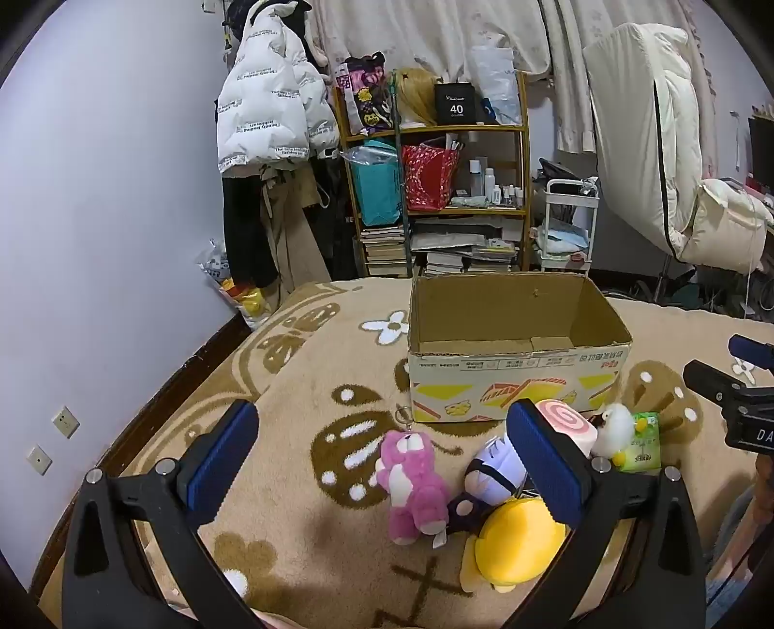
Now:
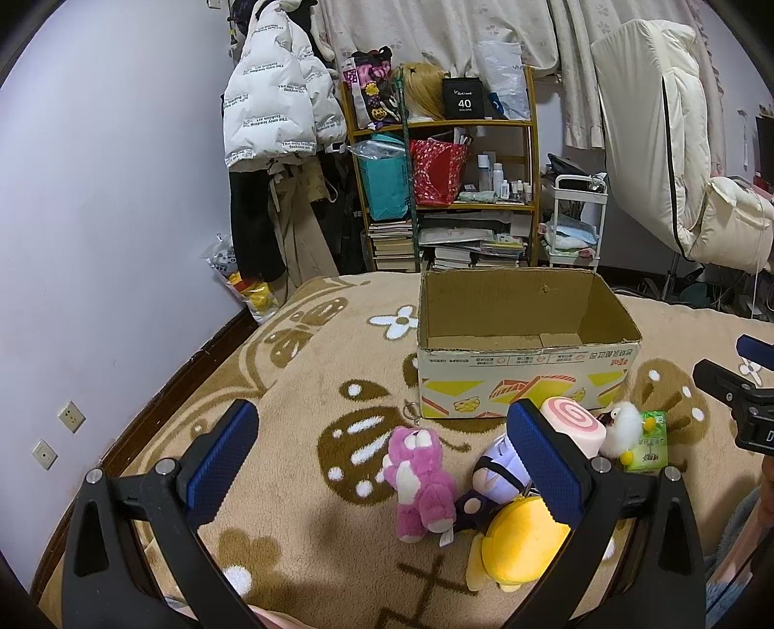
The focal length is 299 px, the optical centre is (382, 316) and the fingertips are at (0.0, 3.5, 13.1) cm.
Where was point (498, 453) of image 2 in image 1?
[490, 455]
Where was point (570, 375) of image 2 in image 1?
[561, 378]
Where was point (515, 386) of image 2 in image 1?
[505, 389]
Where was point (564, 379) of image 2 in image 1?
[555, 382]
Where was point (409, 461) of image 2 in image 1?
[401, 464]
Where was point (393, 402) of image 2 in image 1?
[385, 407]
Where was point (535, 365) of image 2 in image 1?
[525, 369]
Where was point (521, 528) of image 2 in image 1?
[514, 529]
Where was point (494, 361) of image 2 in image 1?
[484, 365]
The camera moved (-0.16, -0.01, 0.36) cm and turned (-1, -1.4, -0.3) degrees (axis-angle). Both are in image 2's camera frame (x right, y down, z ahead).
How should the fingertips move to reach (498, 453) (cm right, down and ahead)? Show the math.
Match in image 1: (490, 455)
Lens distortion: too large to triangulate
Depth ≈ 21.0 cm
Right of the camera ≈ 9.4 cm
Down from the camera ≈ 11.1 cm
From the fingertips = (right, down, depth) − fingertips = (9.4, 11.1, 21.0) − (0.0, 3.5, 13.1) = (9.4, 7.6, 7.9) cm
Is that point where the fingertips would close? no
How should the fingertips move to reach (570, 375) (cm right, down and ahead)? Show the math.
Match in image 1: (561, 378)
Lens distortion: too large to triangulate
Depth ≈ 25.2 cm
Right of the camera ≈ 18.8 cm
Down from the camera ≈ 6.0 cm
From the fingertips = (right, down, depth) − fingertips = (18.8, 6.0, 25.2) − (0.0, 3.5, 13.1) = (18.8, 2.5, 12.1) cm
Is that point where the fingertips would close? no
